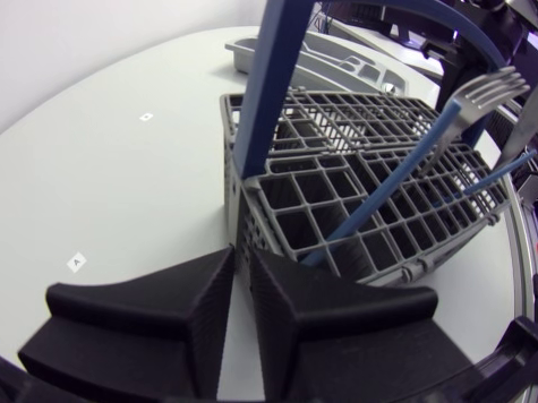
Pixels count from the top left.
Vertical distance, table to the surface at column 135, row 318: 16 cm.
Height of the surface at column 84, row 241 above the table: 0 cm.
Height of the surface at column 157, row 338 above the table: 16 cm.
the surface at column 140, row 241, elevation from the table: 0 cm.
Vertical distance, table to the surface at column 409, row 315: 16 cm.
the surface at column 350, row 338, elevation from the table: 16 cm.
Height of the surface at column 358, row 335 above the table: 16 cm.
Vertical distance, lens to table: 21 cm.
